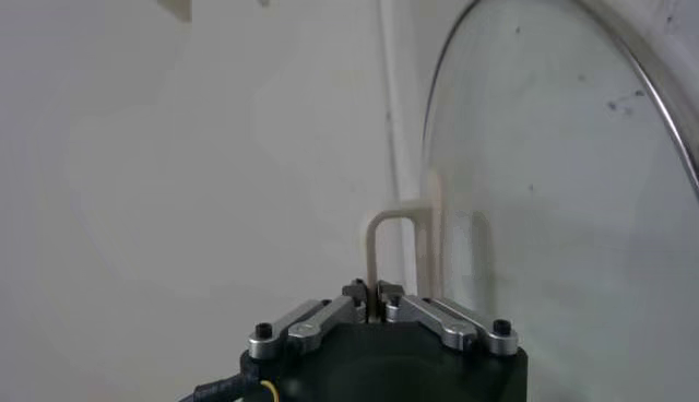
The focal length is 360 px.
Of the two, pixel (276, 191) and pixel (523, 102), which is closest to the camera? pixel (523, 102)
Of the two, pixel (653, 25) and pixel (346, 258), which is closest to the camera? pixel (653, 25)
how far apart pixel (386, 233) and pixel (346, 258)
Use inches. 2.9
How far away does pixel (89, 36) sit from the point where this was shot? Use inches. 20.8
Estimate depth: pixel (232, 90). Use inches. 21.5
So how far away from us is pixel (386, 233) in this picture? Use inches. 22.5
